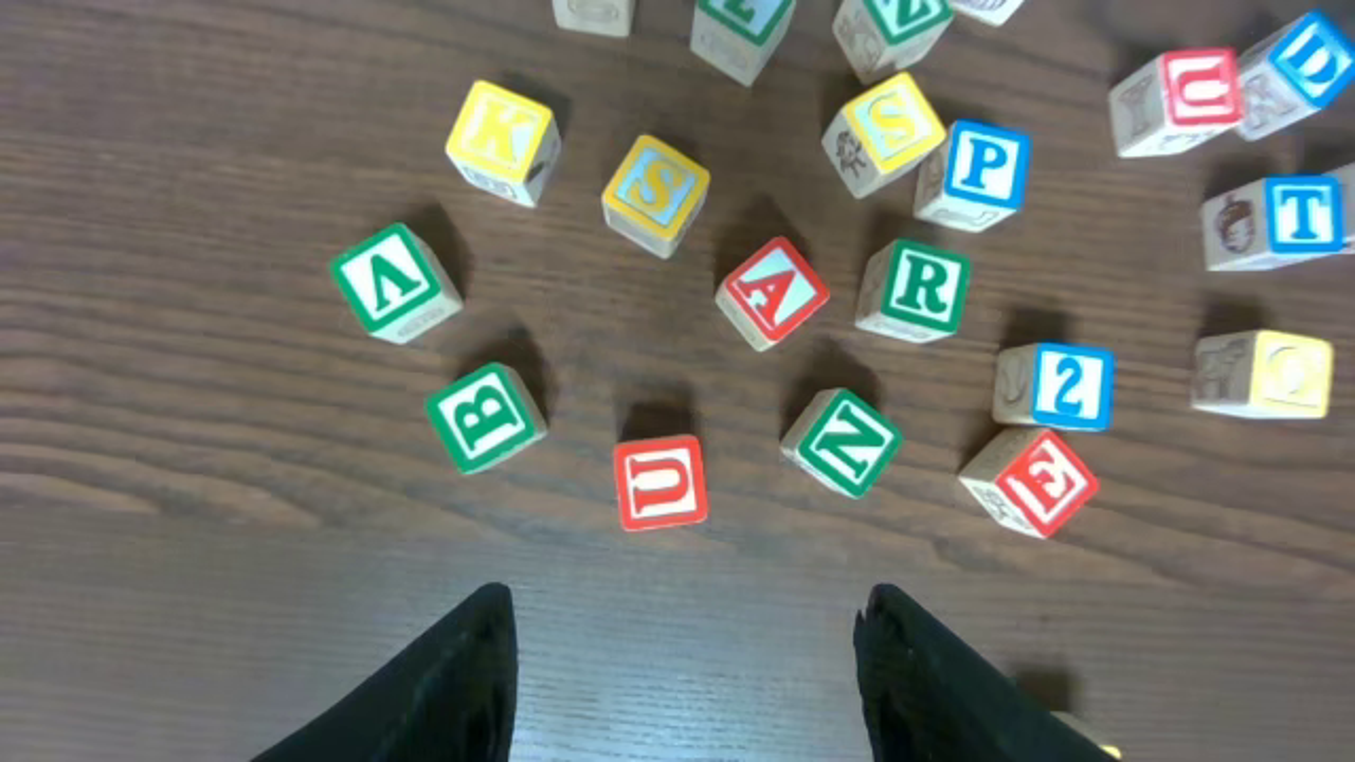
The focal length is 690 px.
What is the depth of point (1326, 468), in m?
0.288
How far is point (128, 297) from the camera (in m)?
0.263
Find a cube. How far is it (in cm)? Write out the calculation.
Pixel: (388, 274)
Opposite edges: (367, 239), (423, 332)
Size in the image = sqrt((423 - 367)^2 + (332 - 239)^2) = 109 px
True size ≈ 3.8 cm
Distance = focal length * true size / size in the image = 690 * 3.8 / 109 = 24.1 cm
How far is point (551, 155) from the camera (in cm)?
26.7
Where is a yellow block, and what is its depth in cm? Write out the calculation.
Pixel: (892, 117)
Opposite edges: (873, 89), (916, 157)
Size in the image = sqrt((916 - 873)^2 + (157 - 89)^2) = 80 px
True size ≈ 3.0 cm
Distance = focal length * true size / size in the image = 690 * 3.0 / 80 = 25.9 cm
